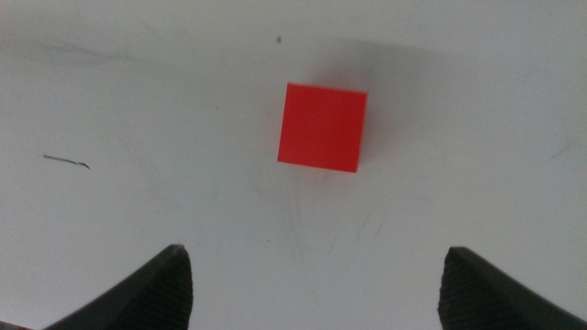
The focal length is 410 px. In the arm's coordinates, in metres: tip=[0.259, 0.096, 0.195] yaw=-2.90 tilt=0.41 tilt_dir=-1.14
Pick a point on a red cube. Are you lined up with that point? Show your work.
Red cube: at (323, 126)
Going straight down, the gripper lands at: (323, 225)
Offset right in the picture: about 0.001 m
Offset up in the picture: about 0.064 m
Picture right, in the arm's axes = (cos(yaw), sin(yaw)) = (cos(-2.90), sin(-2.90)) = (-0.971, -0.239)
Picture up, in the arm's axes = (-sin(yaw), cos(yaw)) = (0.239, -0.971)
Move = offset right * picture right + offset up * picture up = 0.001 * (-0.971, -0.239) + 0.064 * (0.239, -0.971) = (0.014, -0.062) m
Goal = tip + move = (0.259, 0.096) + (0.014, -0.062) = (0.273, 0.034) m
Distance to move = sqrt(0.014^2 + (-0.062)^2) = 0.064 m
Lined up (within 0.02 m)? 0.064 >= 0.02, so no
